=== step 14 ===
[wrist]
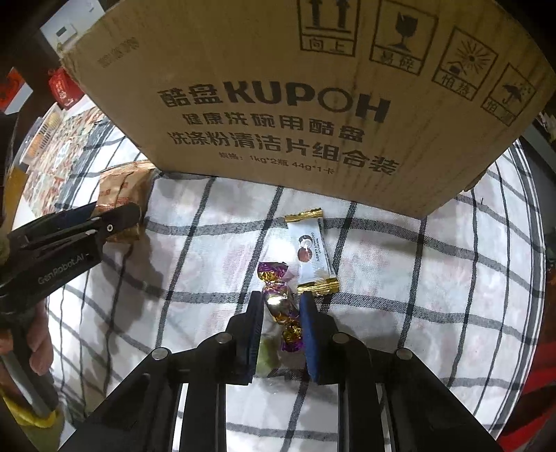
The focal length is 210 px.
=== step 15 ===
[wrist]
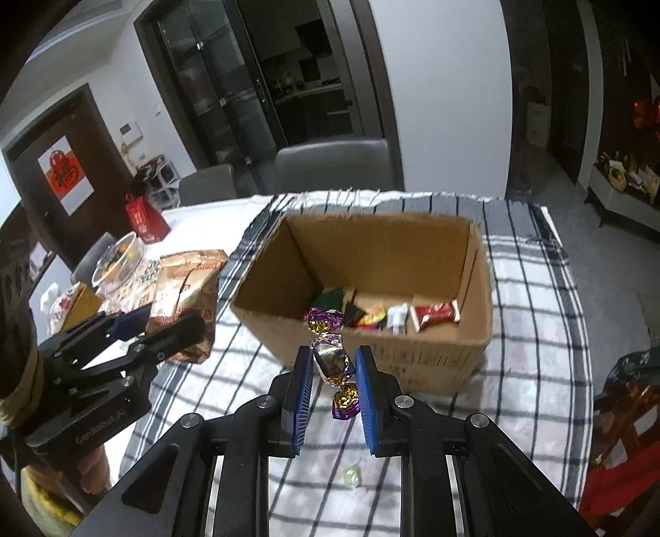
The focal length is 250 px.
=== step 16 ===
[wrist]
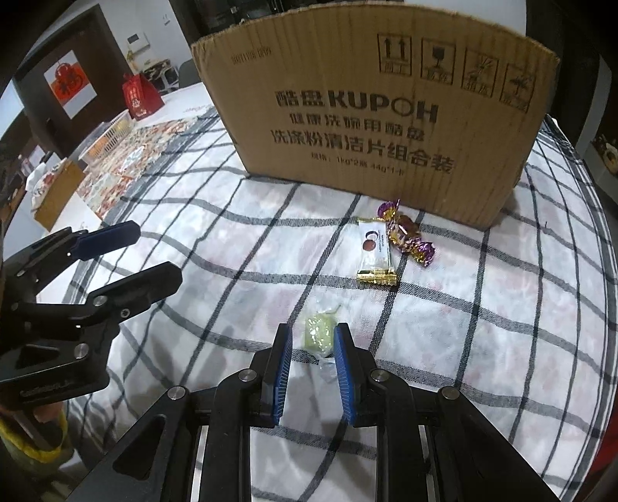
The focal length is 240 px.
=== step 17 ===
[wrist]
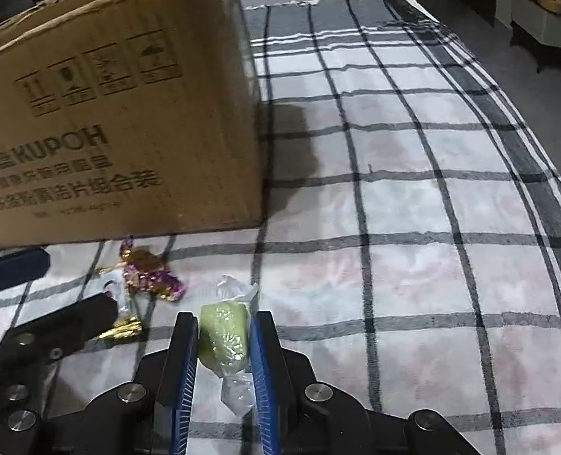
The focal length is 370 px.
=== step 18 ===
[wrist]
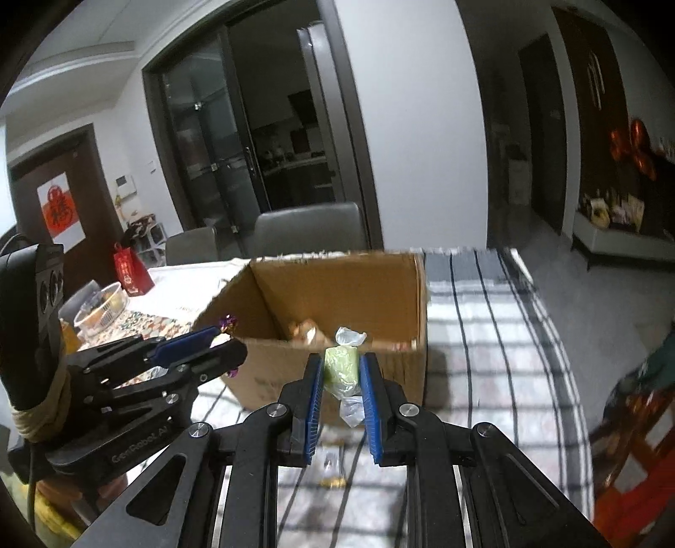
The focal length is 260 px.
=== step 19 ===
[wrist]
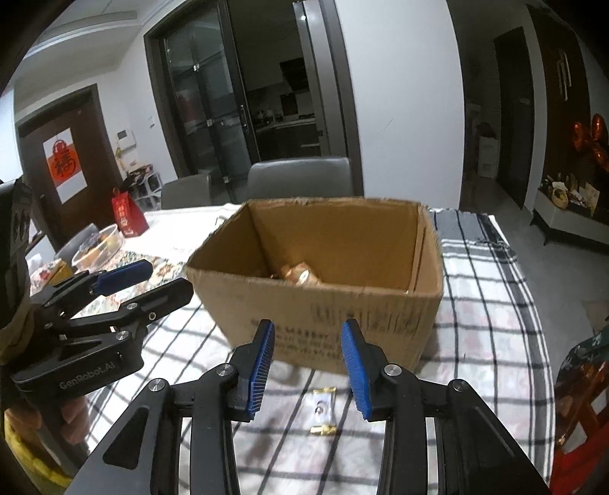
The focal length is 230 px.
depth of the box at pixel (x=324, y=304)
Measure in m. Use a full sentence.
The box at pixel (x=324, y=304) lies at roughly 0.17 meters from the camera.
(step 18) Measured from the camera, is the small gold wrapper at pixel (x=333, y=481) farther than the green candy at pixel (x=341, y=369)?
yes
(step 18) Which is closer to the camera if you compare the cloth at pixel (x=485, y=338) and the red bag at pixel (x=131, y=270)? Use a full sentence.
Checking the cloth at pixel (x=485, y=338) against the red bag at pixel (x=131, y=270), the one with less depth is the cloth.
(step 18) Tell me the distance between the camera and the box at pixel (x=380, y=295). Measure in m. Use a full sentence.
The box at pixel (x=380, y=295) sits 0.33 meters from the camera.
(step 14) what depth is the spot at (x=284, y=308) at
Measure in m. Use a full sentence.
The distance from the camera to the spot at (x=284, y=308) is 0.12 meters.
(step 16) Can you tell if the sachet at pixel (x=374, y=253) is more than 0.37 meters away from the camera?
no
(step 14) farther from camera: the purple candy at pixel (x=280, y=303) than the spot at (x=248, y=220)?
no
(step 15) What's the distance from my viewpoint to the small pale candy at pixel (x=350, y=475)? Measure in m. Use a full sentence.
Measured from the camera, the small pale candy at pixel (x=350, y=475) is 0.23 meters away.
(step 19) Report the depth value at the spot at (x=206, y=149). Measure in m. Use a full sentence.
The photo places the spot at (x=206, y=149) at a depth of 1.65 meters.
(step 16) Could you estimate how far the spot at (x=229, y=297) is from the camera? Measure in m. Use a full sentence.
Relative to the camera, the spot at (x=229, y=297) sits at a depth of 0.17 meters.
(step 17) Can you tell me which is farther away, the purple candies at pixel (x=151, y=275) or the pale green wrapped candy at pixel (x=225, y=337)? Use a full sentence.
Between the purple candies at pixel (x=151, y=275) and the pale green wrapped candy at pixel (x=225, y=337), the object deeper in the scene is the purple candies.
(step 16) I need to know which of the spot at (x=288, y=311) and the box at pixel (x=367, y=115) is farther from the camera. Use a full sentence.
Of the spot at (x=288, y=311) and the box at pixel (x=367, y=115), the camera is farther from the spot at (x=288, y=311).
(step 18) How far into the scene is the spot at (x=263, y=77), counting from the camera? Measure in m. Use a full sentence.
The spot at (x=263, y=77) appears at a camera distance of 2.66 meters.
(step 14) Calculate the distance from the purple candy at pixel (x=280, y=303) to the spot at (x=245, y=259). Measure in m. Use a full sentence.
In the real scene, the purple candy at pixel (x=280, y=303) and the spot at (x=245, y=259) are separated by 0.05 meters, point to point.
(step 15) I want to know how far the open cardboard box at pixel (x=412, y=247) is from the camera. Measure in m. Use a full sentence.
From where the picture was taken, the open cardboard box at pixel (x=412, y=247) is about 0.29 meters away.
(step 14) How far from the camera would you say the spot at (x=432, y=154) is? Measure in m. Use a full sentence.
The photo places the spot at (x=432, y=154) at a depth of 0.07 meters.
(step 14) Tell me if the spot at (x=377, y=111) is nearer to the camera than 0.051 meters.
no
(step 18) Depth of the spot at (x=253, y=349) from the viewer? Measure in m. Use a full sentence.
The photo places the spot at (x=253, y=349) at a depth of 0.21 meters.
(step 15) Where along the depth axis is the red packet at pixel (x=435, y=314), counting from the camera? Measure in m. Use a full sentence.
The depth of the red packet at pixel (x=435, y=314) is 0.31 meters.
